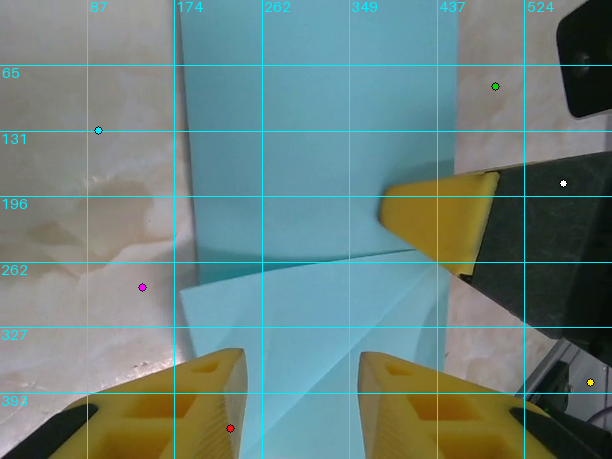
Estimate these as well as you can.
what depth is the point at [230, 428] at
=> 0.077 metres
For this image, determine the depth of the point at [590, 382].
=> 0.562 metres
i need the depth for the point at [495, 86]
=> 0.286 metres
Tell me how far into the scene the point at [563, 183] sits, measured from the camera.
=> 0.109 metres
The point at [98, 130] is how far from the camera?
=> 0.124 metres
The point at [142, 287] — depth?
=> 0.139 metres
